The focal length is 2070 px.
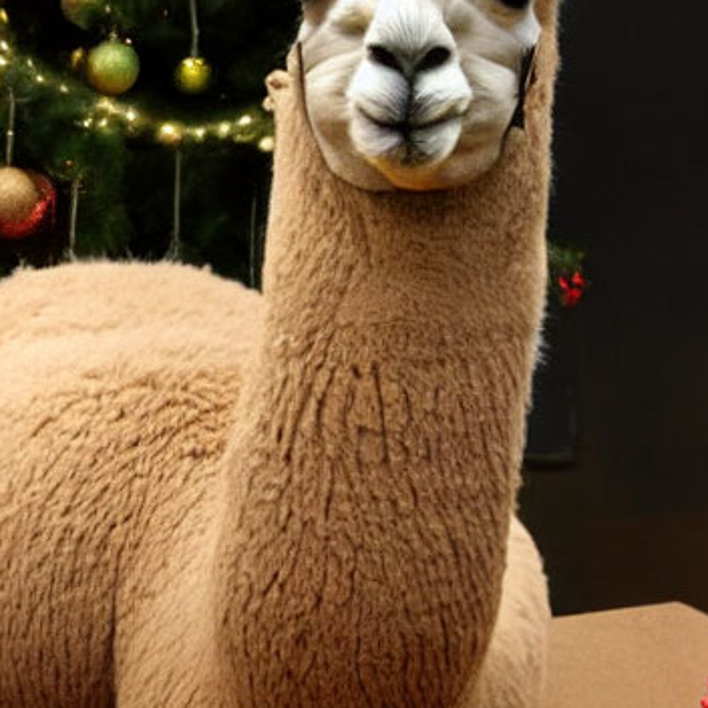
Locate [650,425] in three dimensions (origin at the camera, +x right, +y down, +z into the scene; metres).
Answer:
(0.53, 0.13, 3.71)

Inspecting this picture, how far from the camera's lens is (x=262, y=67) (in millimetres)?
3227

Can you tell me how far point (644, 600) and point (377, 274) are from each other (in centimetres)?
242

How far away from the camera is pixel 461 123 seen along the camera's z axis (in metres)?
1.35

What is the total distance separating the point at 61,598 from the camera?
174cm

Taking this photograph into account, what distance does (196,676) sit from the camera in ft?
5.24

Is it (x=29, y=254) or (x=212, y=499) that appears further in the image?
(x=29, y=254)

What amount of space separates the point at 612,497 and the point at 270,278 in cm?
226

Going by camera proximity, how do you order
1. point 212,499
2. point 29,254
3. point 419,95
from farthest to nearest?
point 29,254 → point 212,499 → point 419,95

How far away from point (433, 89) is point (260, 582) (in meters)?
0.39

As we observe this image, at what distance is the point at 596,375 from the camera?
3.66 m

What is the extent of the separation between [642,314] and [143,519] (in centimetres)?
205

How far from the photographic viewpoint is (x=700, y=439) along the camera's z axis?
3.76 metres

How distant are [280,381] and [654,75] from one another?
7.35 feet

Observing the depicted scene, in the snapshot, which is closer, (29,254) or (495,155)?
(495,155)

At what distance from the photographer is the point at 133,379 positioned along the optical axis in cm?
183

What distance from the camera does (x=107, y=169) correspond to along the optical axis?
3065 mm

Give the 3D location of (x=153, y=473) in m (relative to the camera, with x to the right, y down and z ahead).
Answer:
(-0.17, 0.10, 1.75)

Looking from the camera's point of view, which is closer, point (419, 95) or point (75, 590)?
point (419, 95)

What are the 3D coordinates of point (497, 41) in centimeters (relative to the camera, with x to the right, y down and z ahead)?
(10, -21, 139)

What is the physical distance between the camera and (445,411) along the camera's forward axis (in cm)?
144

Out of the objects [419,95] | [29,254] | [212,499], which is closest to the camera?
[419,95]

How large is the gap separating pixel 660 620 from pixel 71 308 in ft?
3.82
